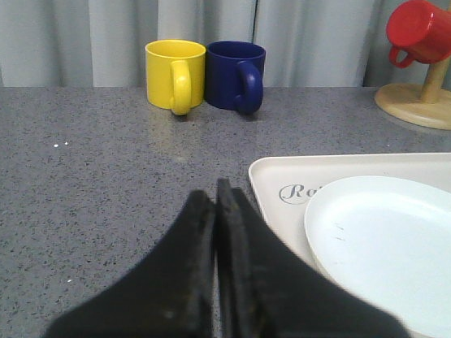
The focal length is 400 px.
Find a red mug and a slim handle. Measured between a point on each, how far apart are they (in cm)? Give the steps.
Red mug: pixel (426, 31), depth ≈ 50.1 cm
Slim handle: pixel (249, 101), depth ≈ 54.9 cm
Difference in the image plane ≈ 23.2 cm
Depth difference = 54.9 - 50.1 = 4.8 cm
Distance = sqrt(difference in the image plane^2 + depth difference^2) = sqrt(23.2^2 + 4.8^2) = 23.7 cm
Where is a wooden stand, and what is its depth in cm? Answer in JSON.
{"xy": [427, 106], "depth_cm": 60.6}
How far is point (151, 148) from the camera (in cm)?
48.4
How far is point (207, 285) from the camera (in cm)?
8.1
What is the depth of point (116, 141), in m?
0.493
